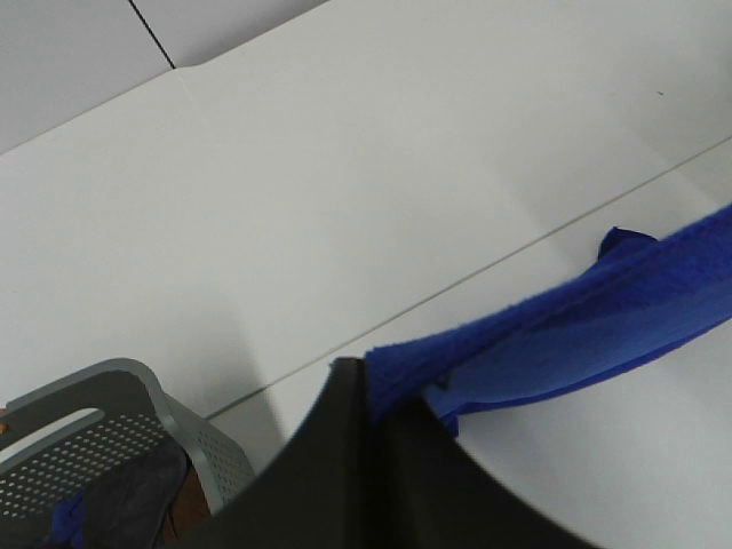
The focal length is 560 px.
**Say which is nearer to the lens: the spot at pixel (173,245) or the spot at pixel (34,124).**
The spot at pixel (173,245)

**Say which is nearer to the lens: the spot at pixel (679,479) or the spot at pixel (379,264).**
The spot at pixel (679,479)

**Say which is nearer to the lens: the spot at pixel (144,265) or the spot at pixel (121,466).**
The spot at pixel (121,466)

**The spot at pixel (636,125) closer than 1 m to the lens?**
Yes

